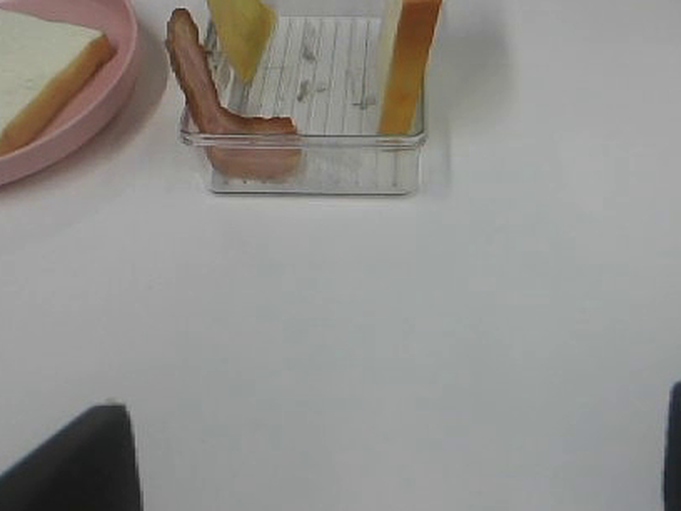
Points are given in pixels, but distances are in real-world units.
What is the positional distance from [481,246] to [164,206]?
0.181 metres

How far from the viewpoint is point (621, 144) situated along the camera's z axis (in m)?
0.492

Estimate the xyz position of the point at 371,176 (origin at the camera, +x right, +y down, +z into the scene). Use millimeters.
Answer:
(17, -44, 465)

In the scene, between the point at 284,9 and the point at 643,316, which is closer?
the point at 643,316

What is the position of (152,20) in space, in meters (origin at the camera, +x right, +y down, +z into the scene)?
(-0.131, -0.165, 0.592)

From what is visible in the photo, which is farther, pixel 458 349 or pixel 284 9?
pixel 284 9

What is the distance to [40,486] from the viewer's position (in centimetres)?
9.5

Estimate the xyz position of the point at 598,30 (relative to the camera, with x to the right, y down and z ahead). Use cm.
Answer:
(17.7, -15.4, 56.2)

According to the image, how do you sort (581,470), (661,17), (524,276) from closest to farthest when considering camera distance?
(581,470) → (524,276) → (661,17)

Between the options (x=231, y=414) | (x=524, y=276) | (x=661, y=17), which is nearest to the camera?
(x=231, y=414)

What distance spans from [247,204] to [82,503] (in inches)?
15.01

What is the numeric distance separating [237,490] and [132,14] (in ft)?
1.053

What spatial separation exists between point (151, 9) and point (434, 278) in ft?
1.014

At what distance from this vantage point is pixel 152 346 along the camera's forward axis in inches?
16.56

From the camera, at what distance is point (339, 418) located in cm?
38.9

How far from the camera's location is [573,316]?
41.6cm

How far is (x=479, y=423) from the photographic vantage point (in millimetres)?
382

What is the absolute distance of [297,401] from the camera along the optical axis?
15.59 inches

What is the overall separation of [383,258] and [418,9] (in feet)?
0.430

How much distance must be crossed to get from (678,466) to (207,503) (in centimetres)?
28.5

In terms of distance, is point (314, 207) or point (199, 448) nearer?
point (199, 448)

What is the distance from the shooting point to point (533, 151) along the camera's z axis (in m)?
0.493

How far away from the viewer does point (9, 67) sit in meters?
0.522
